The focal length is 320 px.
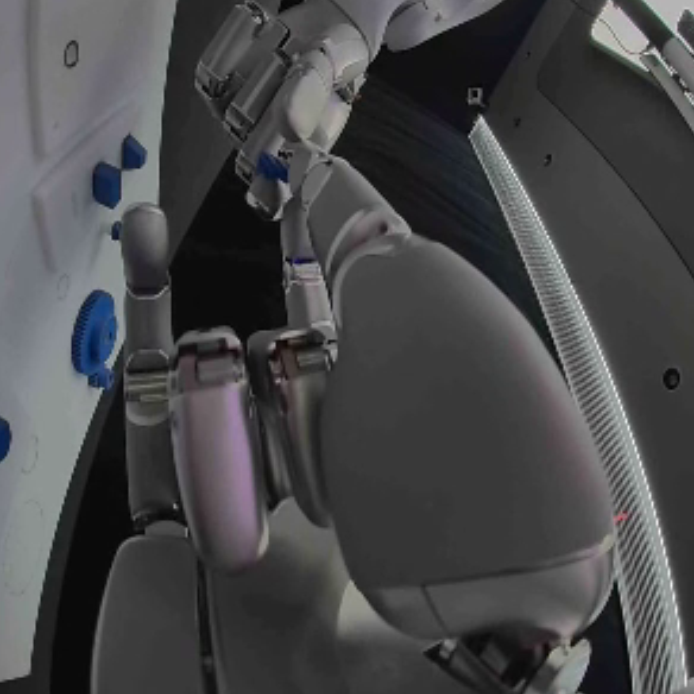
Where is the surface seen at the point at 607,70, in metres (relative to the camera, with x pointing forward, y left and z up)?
(1.173, -1.534, 1.268)

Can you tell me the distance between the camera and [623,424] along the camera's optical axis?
106.9cm

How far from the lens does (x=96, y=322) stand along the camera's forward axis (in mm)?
222

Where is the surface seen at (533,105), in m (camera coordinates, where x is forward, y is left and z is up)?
(1.750, -1.336, 1.361)

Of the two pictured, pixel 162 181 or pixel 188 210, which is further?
pixel 188 210

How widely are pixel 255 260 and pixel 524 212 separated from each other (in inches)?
67.69

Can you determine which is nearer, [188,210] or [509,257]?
[188,210]

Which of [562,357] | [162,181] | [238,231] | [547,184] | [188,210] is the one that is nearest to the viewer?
[162,181]

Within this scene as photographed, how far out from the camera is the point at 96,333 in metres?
0.225

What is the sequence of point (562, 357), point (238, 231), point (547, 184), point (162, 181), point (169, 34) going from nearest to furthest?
point (169, 34)
point (162, 181)
point (238, 231)
point (562, 357)
point (547, 184)

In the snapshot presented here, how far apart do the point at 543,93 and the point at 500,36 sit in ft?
1.858

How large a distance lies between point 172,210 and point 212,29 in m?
0.193

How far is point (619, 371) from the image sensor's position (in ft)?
3.721

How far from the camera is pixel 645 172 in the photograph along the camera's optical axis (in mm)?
1016

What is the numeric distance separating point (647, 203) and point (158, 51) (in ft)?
5.934

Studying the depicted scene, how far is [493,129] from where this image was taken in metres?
2.135

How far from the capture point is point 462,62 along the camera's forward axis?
1946mm

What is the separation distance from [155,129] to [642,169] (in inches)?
73.92

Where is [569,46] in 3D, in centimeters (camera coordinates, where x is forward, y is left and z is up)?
(141.7, -150.8, 160.4)

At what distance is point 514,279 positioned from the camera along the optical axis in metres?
1.535

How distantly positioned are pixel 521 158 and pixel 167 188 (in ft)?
7.489

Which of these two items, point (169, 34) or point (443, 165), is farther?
point (443, 165)

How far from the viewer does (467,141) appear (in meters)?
2.178
